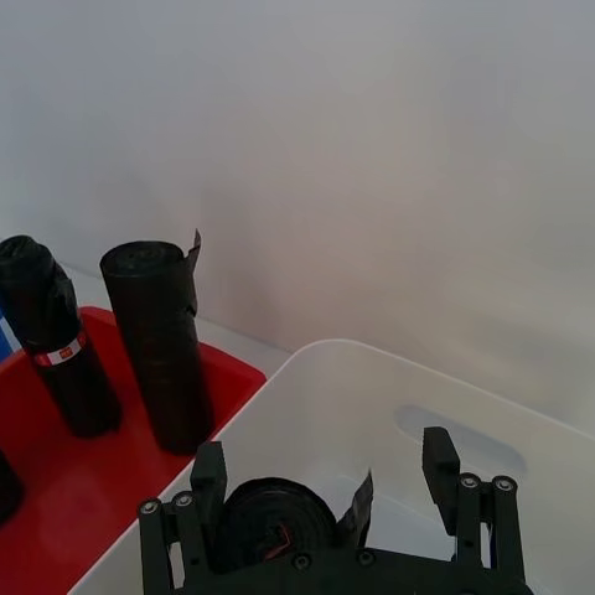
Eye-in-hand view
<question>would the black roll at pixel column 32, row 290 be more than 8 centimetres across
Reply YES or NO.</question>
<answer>NO</answer>
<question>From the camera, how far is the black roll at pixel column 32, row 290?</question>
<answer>Roughly 11.2 inches from the viewpoint.</answer>
